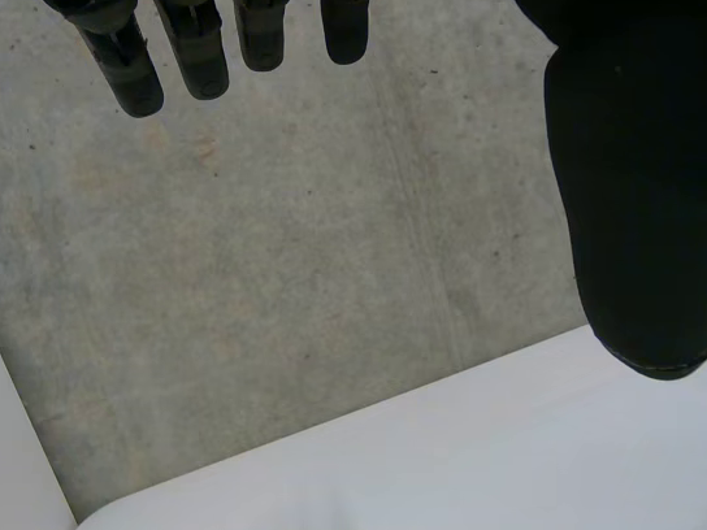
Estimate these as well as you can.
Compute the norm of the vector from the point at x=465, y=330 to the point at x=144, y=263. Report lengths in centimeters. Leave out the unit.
45.7
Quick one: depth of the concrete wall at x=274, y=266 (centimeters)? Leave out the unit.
69.5
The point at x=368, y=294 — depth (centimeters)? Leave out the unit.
72.2
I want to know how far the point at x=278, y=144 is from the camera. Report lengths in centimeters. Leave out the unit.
67.2
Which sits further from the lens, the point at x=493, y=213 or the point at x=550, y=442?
point at x=493, y=213
